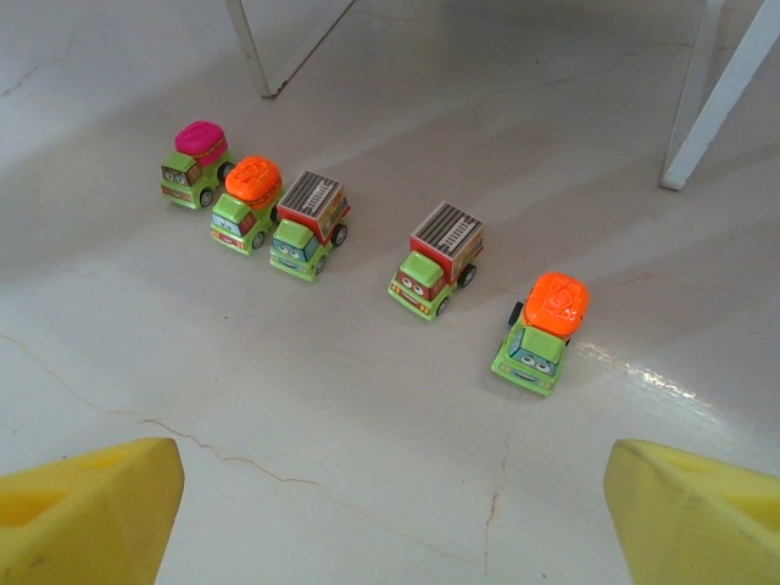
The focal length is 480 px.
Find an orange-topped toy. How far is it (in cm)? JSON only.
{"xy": [531, 352], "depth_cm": 20.9}
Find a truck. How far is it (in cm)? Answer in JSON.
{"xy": [445, 243], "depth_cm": 23.2}
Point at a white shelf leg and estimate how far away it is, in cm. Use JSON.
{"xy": [762, 33], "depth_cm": 19.8}
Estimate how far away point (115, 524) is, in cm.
7.4
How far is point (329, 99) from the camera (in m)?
0.350
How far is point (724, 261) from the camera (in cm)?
25.5
